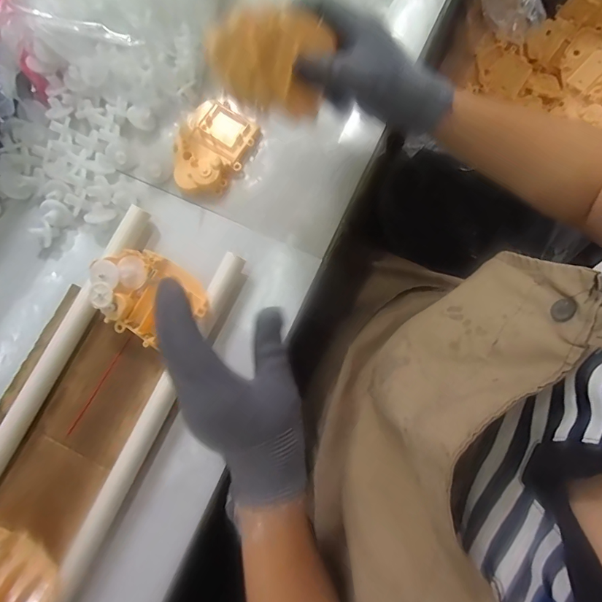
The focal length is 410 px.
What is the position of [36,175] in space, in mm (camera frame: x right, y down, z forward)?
(-260, -124, 412)

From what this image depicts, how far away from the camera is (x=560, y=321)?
0.726 ft

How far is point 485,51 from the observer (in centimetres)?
62.6

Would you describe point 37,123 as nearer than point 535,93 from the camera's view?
Yes

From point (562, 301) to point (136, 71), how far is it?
1.426 feet

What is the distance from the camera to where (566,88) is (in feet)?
2.18

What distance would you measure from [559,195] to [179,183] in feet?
1.17

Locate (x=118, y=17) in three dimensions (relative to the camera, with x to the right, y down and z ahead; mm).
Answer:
(-170, -265, 385)

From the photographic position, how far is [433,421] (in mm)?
221

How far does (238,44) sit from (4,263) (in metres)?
0.32

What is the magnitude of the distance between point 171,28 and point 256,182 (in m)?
0.17

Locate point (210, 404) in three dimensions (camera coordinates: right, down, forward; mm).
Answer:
(-55, 63, 254)

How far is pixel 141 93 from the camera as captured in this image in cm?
42.1

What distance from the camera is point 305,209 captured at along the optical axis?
41.7 cm

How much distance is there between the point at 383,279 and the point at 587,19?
0.55 meters

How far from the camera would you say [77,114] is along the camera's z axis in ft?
1.38

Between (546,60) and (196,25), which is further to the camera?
(546,60)

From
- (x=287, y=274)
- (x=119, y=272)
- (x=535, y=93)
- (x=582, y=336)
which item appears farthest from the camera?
(x=535, y=93)

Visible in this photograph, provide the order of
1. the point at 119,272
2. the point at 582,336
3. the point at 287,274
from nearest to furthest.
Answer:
the point at 582,336, the point at 119,272, the point at 287,274

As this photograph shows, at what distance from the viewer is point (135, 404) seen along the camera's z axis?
1.233ft

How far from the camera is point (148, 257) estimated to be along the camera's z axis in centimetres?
35.7

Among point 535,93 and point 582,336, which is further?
point 535,93

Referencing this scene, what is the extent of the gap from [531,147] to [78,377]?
448mm
